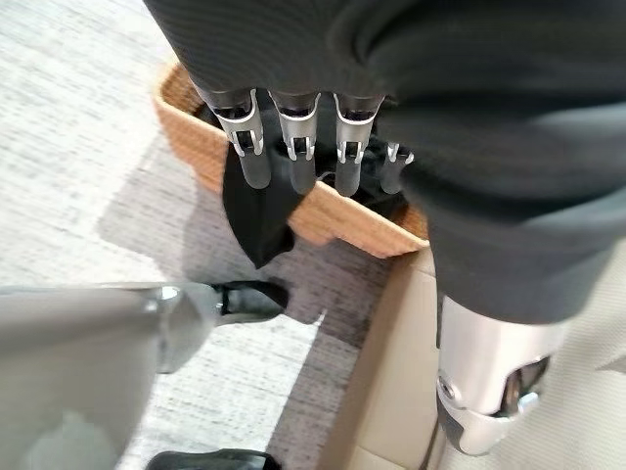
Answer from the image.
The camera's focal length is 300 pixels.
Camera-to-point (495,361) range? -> Around 6.9 cm.
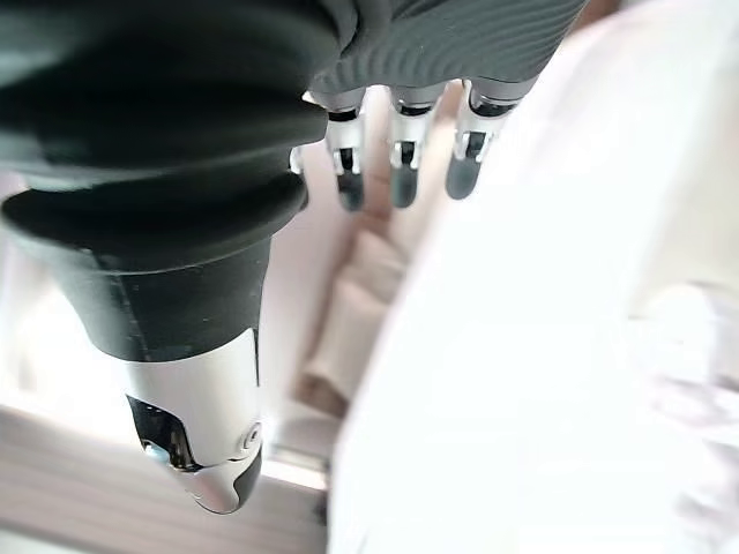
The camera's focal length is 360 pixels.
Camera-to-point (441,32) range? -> Around 7.9 cm.
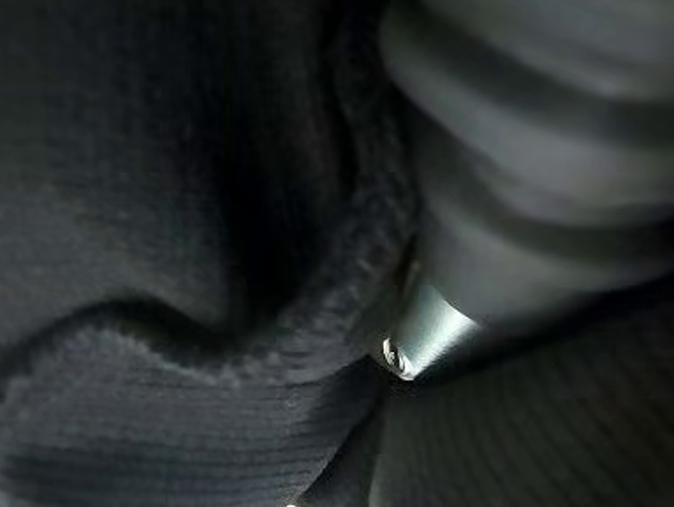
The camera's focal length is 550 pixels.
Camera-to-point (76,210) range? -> Around 6.4 cm.
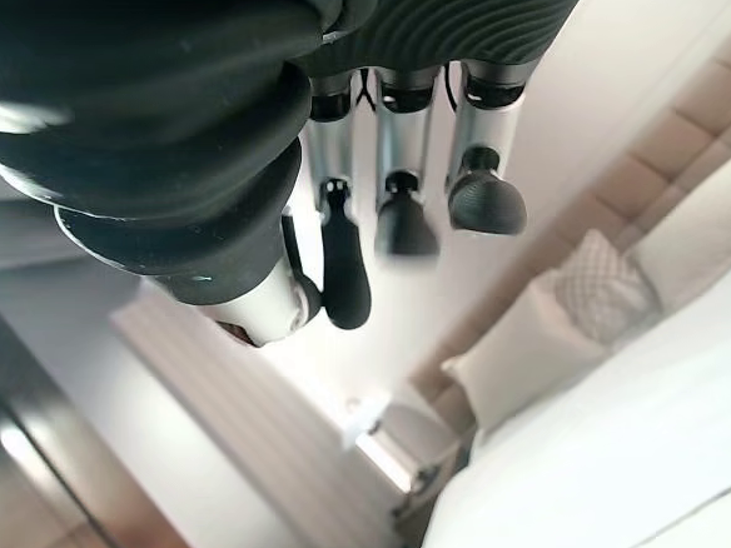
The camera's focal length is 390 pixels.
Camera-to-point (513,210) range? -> Around 15.4 cm.
